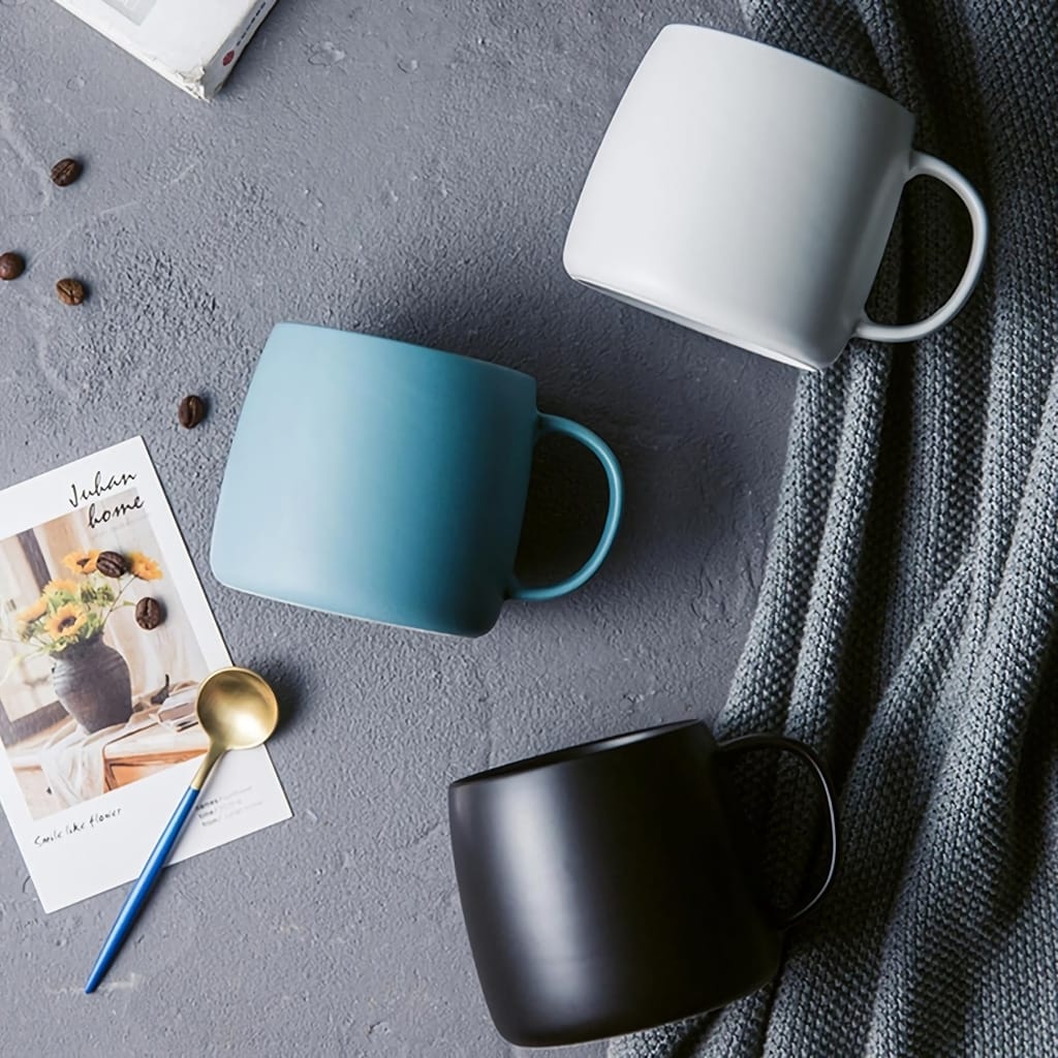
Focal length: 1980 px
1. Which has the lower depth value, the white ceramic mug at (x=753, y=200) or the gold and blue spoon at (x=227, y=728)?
the white ceramic mug
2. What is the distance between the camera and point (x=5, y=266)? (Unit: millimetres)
697 millimetres
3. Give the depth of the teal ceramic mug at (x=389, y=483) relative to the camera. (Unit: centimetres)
62.2 centimetres
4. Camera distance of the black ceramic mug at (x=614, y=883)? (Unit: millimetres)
593 millimetres
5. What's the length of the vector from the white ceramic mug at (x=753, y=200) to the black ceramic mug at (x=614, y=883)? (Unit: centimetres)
21.1 centimetres
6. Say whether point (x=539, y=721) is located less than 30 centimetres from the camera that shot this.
no
